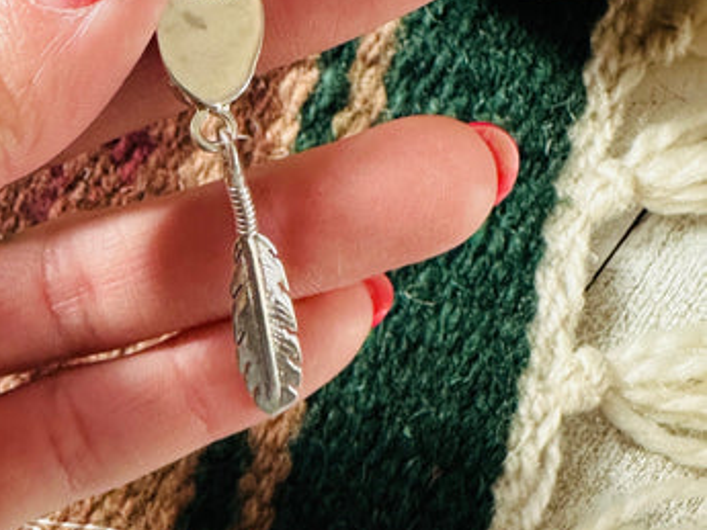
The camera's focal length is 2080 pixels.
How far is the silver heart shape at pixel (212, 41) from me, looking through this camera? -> 202 millimetres
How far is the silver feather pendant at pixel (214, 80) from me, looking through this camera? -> 202 millimetres
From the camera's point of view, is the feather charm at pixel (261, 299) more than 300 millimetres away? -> No
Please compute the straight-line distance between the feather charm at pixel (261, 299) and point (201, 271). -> 19 millimetres
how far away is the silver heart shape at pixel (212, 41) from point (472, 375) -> 68 millimetres
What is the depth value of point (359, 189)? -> 218 millimetres
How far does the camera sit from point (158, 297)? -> 227 millimetres
